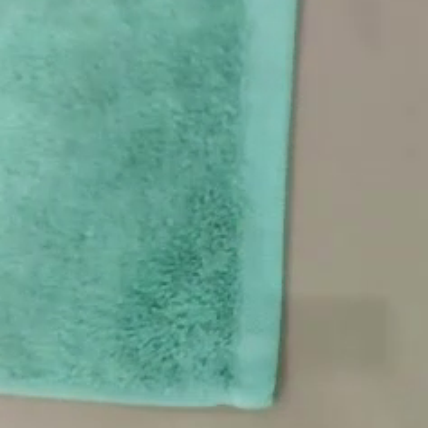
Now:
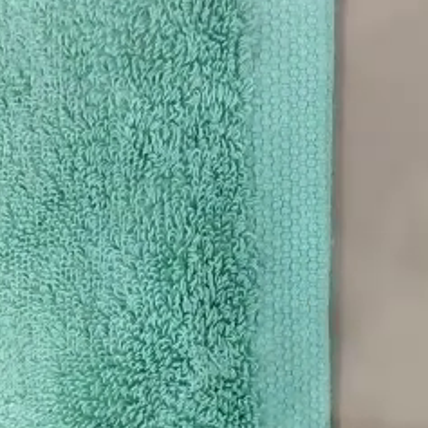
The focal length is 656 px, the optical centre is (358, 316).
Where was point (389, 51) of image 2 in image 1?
[321, 84]
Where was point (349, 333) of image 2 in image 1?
[294, 245]
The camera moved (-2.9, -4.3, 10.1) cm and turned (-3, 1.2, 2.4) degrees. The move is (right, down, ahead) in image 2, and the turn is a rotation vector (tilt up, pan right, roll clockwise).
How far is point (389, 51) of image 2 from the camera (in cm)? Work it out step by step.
Match in image 1: (321, 84)
Lens distortion: too large to triangulate
Depth ≈ 13.1 cm
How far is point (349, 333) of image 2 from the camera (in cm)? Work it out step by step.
Match in image 1: (294, 245)
Lens distortion: small
Corrected for the turn = (294, 245) rotated by (3, -1.2, -2.4) degrees = (276, 213)
Shift in y = 213 - 333 = -120 px
Pixels from centre = 213 - 316 = -103 px
Depth = (focal length * move down - pixels from centre * move ahead) / shift = (656 * (-4.3) - (-103) * 10.1) / (-120) = (-2820.8 - (-1040.3)) / (-120) = -1780.5 / (-120) = 14.8 cm
